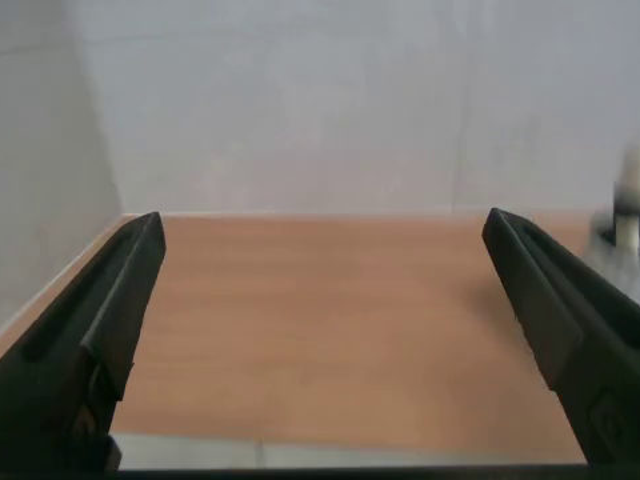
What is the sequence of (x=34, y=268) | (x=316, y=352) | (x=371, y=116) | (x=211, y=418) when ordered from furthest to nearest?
1. (x=371, y=116)
2. (x=34, y=268)
3. (x=316, y=352)
4. (x=211, y=418)

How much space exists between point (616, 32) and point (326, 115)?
568 mm

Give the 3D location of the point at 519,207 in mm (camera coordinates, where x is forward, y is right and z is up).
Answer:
(1023, 453, 74)

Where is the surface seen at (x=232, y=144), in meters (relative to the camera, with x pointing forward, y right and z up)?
(0.977, -0.198, 0.214)

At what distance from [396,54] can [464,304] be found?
0.508 m

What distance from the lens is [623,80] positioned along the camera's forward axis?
892mm

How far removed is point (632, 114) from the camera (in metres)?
0.921

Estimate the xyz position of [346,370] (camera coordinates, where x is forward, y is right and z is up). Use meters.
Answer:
(0.589, 0.034, -0.175)

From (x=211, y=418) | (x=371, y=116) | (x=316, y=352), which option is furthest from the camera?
(x=371, y=116)

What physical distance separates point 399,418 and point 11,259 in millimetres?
676

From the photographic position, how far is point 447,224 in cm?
100.2

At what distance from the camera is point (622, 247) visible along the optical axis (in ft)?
1.544

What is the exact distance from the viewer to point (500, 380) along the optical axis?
57.4 centimetres

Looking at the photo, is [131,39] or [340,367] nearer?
[340,367]

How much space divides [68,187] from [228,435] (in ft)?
2.101

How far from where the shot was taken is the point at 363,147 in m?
0.971

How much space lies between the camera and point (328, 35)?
86.9 centimetres

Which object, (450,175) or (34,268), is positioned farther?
(450,175)

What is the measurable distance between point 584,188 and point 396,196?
41.2cm

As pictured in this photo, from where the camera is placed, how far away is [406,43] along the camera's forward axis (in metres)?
0.872

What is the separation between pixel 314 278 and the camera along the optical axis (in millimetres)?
801

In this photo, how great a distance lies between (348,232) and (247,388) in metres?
0.487
